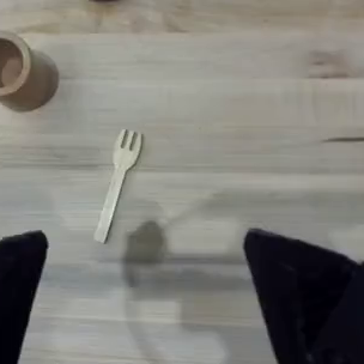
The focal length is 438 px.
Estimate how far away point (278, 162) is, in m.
0.413
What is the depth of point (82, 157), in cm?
43.1
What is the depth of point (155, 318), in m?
0.419
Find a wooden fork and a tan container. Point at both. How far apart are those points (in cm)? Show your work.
Wooden fork: pixel (117, 186), depth ≈ 42.3 cm
Tan container: pixel (10, 68), depth ≈ 41.9 cm
Difference in the image plane ≈ 15.2 cm
Depth difference = 42.3 − 41.9 = 0.4 cm
Distance = √(difference in the image plane² + depth difference²) = √(15.2² + 0.4²) = 15.2 cm
